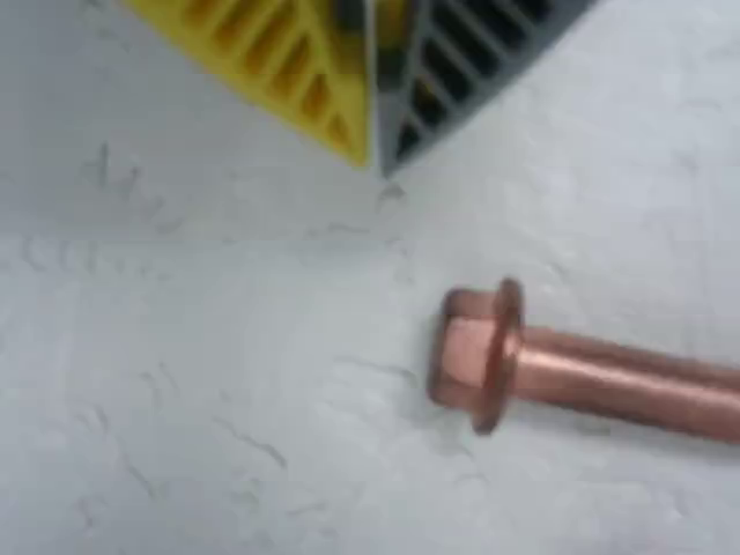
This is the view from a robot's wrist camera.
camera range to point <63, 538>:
14 cm
